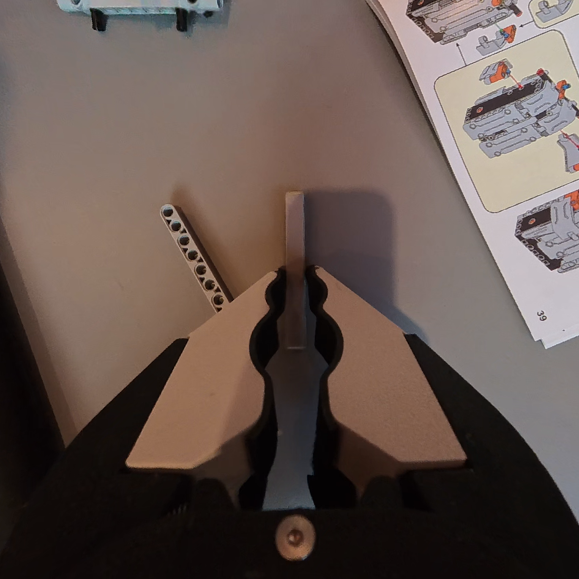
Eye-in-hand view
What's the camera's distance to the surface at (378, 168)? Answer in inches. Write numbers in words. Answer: Six inches.
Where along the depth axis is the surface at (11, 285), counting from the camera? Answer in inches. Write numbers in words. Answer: Seven inches.
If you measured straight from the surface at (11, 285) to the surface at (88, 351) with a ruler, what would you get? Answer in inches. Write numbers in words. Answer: Two inches.
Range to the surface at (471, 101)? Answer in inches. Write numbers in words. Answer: Six inches.
